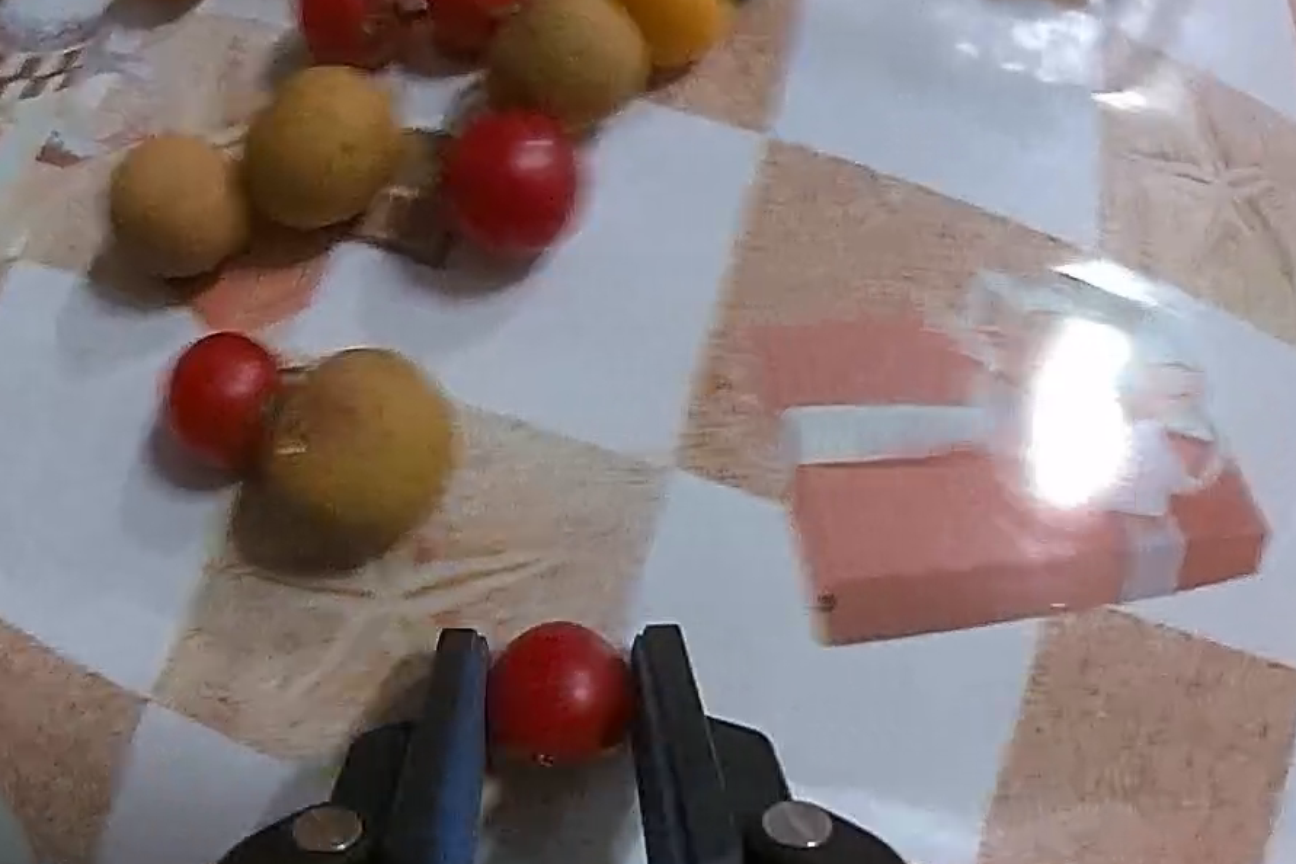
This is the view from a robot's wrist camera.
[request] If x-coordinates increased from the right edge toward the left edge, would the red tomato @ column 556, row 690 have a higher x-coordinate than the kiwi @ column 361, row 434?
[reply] no
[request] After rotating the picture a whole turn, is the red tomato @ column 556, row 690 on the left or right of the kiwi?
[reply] right
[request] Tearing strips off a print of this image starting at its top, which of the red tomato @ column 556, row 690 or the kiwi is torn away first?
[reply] the kiwi
